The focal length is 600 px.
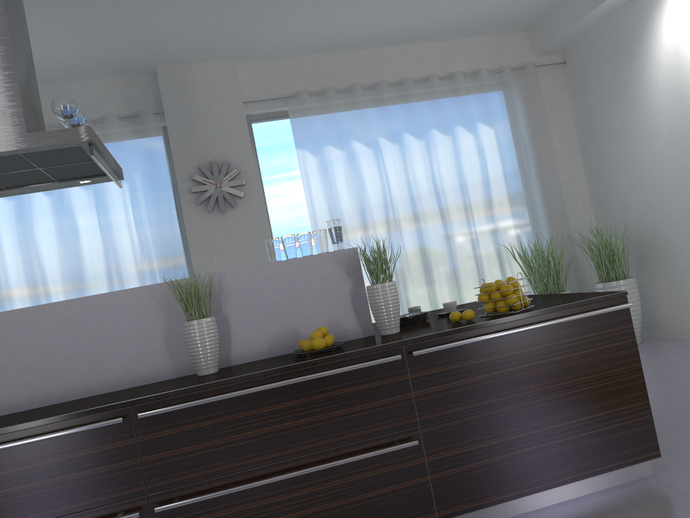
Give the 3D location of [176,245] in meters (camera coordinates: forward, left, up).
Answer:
(5.65, 1.60, 0.12)

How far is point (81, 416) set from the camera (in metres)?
2.25

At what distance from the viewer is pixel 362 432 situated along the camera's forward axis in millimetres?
2440

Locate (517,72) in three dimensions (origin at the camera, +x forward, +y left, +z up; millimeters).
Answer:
(6573, -1894, 2049)

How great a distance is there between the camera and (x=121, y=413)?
7.43 feet

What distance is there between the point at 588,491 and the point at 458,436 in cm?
70

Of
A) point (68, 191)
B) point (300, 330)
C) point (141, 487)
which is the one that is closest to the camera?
point (141, 487)

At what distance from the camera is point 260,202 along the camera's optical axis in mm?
5784

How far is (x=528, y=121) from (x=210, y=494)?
18.1 ft

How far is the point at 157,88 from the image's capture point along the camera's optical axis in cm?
582

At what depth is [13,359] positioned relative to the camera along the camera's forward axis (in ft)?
8.65

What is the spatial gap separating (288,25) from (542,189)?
3.20 metres

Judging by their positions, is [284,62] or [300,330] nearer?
[300,330]

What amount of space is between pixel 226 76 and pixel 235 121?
0.45 metres

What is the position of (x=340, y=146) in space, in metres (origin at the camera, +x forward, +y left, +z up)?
(6.03, 0.04, 1.14)

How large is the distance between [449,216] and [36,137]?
431cm

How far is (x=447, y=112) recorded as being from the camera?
20.7 ft

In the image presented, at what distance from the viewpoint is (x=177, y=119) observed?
18.7 ft

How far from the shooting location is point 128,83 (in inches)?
227

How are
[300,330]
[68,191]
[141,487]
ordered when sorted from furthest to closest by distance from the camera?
[68,191] → [300,330] → [141,487]

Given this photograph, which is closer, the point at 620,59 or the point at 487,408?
the point at 487,408

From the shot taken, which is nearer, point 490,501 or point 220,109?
point 490,501

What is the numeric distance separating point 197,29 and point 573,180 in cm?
424
